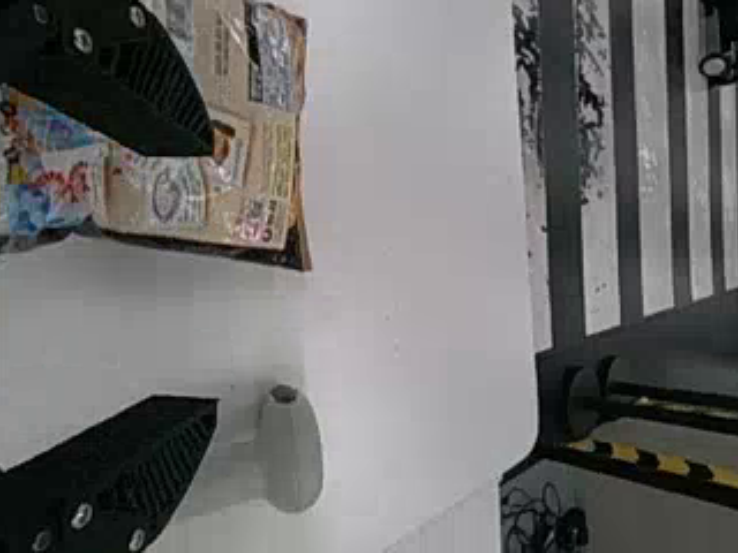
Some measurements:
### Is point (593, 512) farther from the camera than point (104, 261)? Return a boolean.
true

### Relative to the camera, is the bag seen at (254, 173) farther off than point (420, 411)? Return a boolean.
false

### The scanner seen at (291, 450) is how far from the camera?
around 0.300 m

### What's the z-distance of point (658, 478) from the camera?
around 1.261 m

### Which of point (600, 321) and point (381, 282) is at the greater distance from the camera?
point (600, 321)

